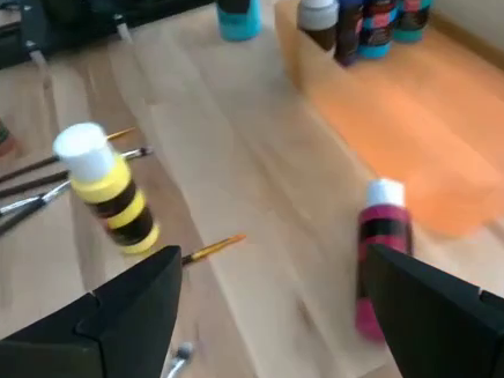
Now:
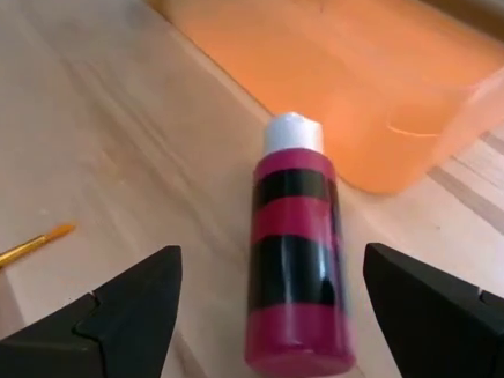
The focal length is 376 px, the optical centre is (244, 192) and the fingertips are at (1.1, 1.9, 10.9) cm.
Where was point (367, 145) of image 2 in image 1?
[435, 205]
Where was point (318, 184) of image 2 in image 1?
[400, 228]
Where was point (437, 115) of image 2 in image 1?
[479, 195]
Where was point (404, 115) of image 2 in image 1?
[457, 189]
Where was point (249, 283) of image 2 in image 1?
[356, 283]
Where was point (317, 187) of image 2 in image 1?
[399, 231]
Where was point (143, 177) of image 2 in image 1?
[284, 210]
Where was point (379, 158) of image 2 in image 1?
[443, 215]
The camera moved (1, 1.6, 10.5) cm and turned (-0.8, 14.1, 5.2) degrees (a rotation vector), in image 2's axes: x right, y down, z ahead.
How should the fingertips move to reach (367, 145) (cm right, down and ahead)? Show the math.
Match in image 1: (435, 205)
Lens distortion: small
Without the rotation = (435, 205) rotated by (0.8, -14.1, -5.2) degrees = (330, 187)
Parallax in y = 187 − 145 = 42 px
Pixels from centre = 187 − 192 = -5 px
Depth = (focal length × move down − pixels from centre × move ahead) ÷ parallax = (376 × 1.6 − (-5) × 10.5) ÷ 42 = (601.6 − (-52.5)) ÷ 42 = 654.1 ÷ 42 = 15.6 cm
Right of the camera = (x − centre x) × depth ÷ focal length = (367 − 244) × 15.6 ÷ 376 = 5.1 cm
Down from the camera = (y − centre y) × depth ÷ focal length = (145 − 192) × 15.6 ÷ 376 = -1.9 cm
Offset = (right, down, depth) − fingertips = (5.1, -1.9, 15.6) − (1.1, 1.9, 10.9) = (4.0, -3.8, 4.7) cm
If I closed now, would that point be between the fingertips? no
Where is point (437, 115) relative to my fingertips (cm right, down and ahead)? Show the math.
Match in image 1: (479, 195)
Lens distortion: small
Without the rotation = (479, 195) rotated by (0.8, -14.1, -5.2) degrees = (365, 175)
Parallax in x = 365 − 437 = -72 px
Pixels from centre = 365 − 244 = 121 px
Depth = (focal length × move right − pixels from centre × move ahead) ÷ parallax = (376 × 1 − 121 × 10.5) ÷ (-72) = (376 − 1270.5) ÷ (-72) = -894.5 ÷ (-72) = 12.4 cm
Right of the camera = (x − centre x) × depth ÷ focal length = (437 − 244) × 12.4 ÷ 376 = 6.4 cm
Down from the camera = (y − centre y) × depth ÷ focal length = (115 − 192) × 12.4 ÷ 376 = -2.5 cm
Offset = (right, down, depth) − fingertips = (6.4, -2.5, 12.4) − (1.1, 1.9, 10.9) = (5.3, -4.4, 1.5) cm
If I closed now, would that point be between the fingertips? no
